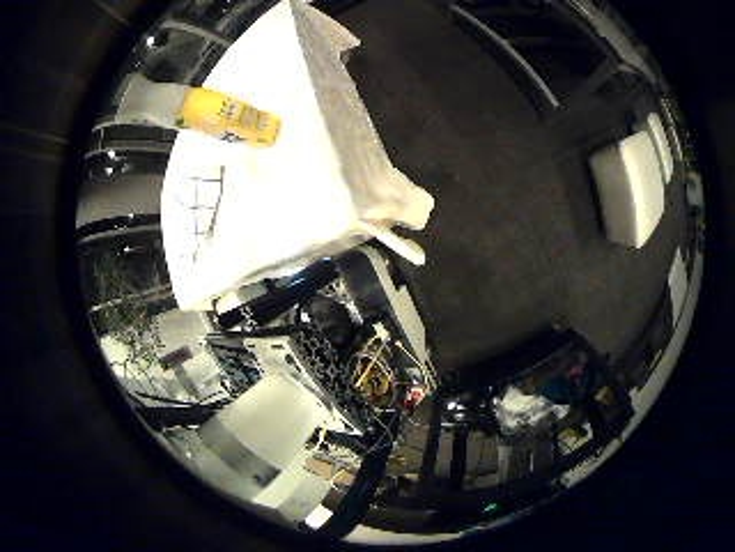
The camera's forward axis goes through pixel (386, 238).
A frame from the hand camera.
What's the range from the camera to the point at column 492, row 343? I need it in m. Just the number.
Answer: 0.759
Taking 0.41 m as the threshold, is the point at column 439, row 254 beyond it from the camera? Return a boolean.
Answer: true
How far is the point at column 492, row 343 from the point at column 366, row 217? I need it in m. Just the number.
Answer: 1.042
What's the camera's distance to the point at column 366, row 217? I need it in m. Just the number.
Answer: 0.206
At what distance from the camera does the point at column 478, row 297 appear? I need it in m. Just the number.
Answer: 0.770
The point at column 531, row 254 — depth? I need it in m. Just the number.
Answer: 0.705
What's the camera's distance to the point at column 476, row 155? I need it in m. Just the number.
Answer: 0.742
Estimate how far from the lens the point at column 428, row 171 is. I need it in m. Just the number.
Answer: 0.794
